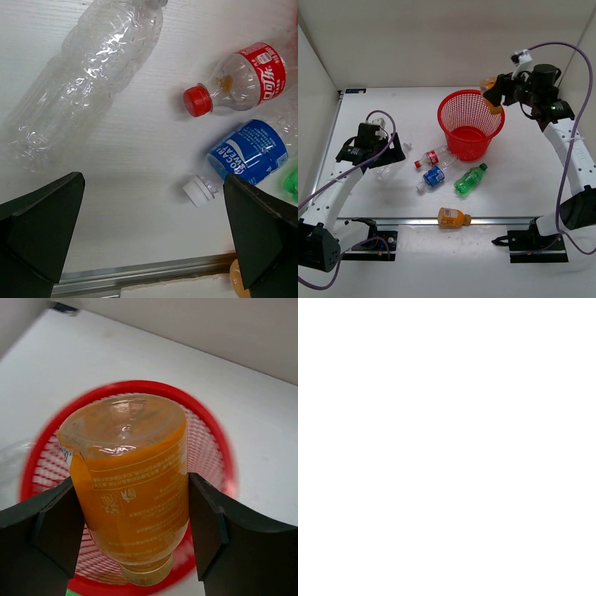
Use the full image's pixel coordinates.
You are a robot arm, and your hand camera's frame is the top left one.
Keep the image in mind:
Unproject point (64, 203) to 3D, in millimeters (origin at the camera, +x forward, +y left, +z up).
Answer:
(125, 40, -26)

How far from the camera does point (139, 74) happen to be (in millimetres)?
266

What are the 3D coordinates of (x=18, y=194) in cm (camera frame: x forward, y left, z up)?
(27.0, 13.5, -4.8)

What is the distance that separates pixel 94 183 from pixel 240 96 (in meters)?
0.179

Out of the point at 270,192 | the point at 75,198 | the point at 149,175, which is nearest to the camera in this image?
the point at 75,198

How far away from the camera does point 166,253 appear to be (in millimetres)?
338

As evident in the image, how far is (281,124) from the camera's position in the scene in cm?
27.0

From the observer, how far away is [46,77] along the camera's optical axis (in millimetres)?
246

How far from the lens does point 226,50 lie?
28.2 cm

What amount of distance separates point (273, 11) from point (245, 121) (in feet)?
0.418

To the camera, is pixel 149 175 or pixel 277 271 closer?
pixel 277 271

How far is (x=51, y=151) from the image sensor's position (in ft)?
0.873

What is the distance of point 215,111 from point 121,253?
20.8 centimetres

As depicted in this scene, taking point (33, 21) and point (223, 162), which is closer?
point (33, 21)

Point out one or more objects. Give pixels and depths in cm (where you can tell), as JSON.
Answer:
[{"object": "clear bottle", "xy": [82, 82]}, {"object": "red-label bottle", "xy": [252, 80], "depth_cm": 23.8}, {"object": "blue-label bottle", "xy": [252, 155], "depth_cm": 26.3}]

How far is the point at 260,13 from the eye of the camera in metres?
0.280

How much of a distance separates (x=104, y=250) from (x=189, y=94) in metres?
0.210

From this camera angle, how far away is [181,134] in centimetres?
29.6
